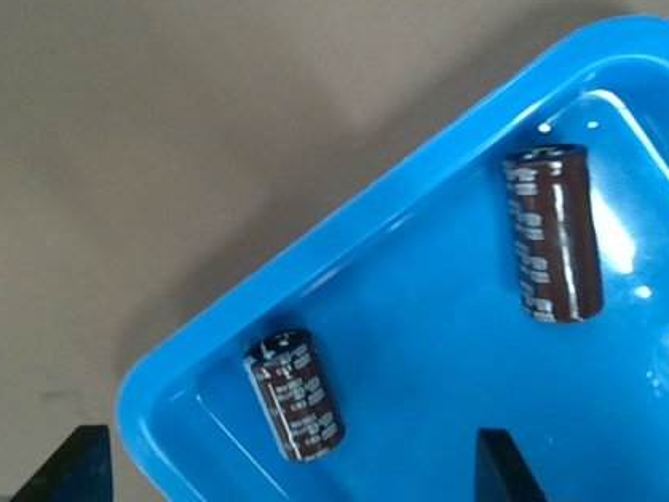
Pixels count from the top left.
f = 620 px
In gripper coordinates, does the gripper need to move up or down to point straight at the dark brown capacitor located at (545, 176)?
To aim directly at the dark brown capacitor located at (545, 176), the end effector must shift, in its own frame, up.

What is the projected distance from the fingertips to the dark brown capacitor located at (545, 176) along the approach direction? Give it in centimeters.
In the pointing direction, the distance still to close between the jaws and the dark brown capacitor located at (545, 176) is 5.4 cm.

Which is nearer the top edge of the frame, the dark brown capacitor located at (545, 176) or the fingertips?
The dark brown capacitor located at (545, 176) is nearer the top of the frame than the fingertips.

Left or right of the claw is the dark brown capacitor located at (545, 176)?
For alignment with the dark brown capacitor located at (545, 176), the direction of travel is right.

